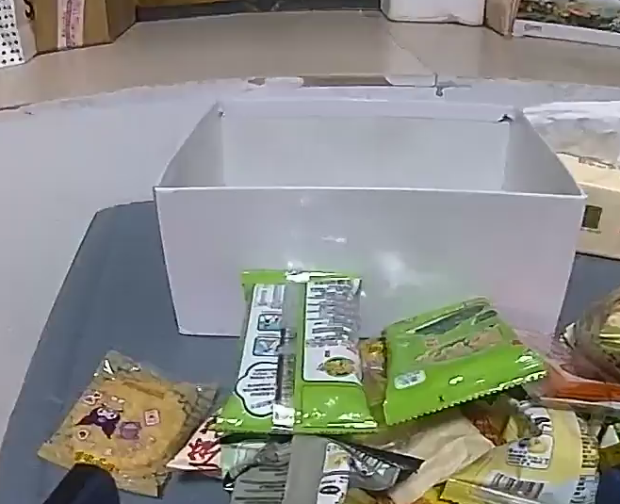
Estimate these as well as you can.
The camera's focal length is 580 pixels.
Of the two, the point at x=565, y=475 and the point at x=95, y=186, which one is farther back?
point at x=95, y=186

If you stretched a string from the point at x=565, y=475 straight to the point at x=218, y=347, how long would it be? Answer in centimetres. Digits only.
25.7

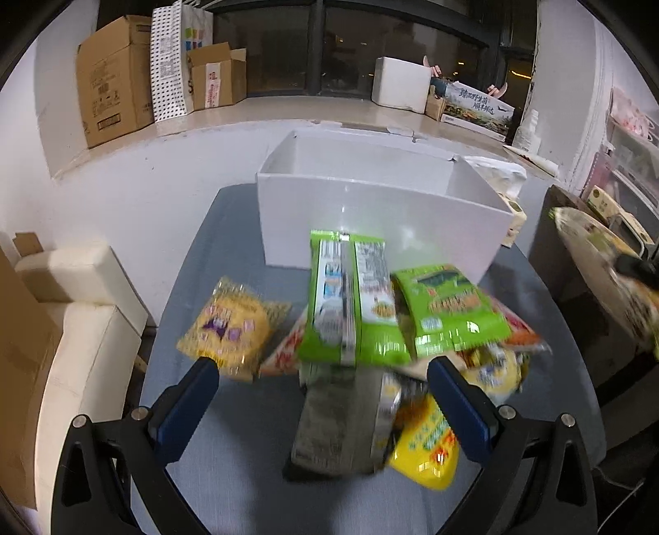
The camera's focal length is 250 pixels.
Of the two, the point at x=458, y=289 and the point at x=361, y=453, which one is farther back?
point at x=458, y=289

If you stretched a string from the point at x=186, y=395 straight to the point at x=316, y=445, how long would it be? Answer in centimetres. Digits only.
10.5

